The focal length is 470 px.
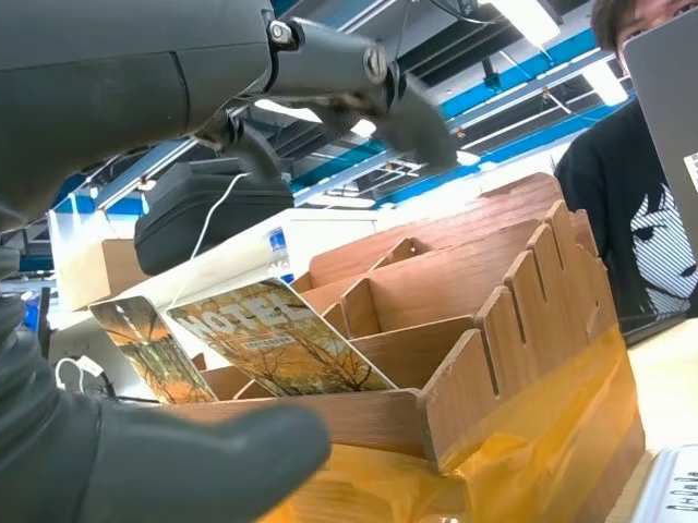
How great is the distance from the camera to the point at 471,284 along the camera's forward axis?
0.23 metres

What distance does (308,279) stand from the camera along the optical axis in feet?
1.12

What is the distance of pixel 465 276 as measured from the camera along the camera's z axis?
23.3 cm

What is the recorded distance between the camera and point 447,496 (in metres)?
0.11
